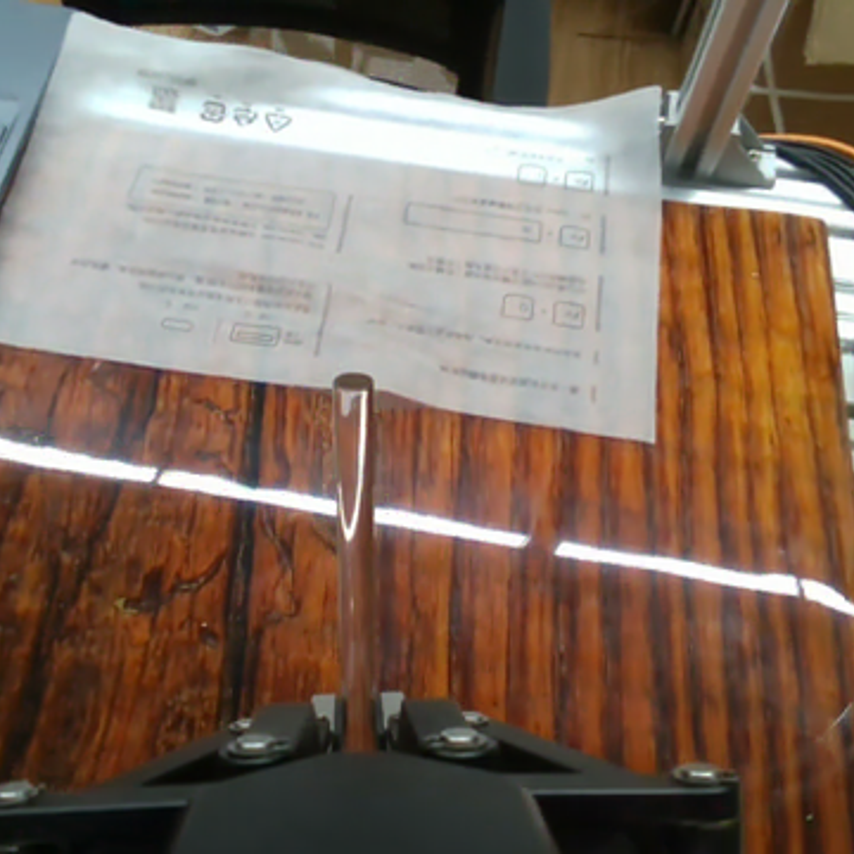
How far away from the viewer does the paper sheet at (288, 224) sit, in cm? Approx. 56.9 cm.
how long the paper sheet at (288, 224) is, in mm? Approx. 343 mm.
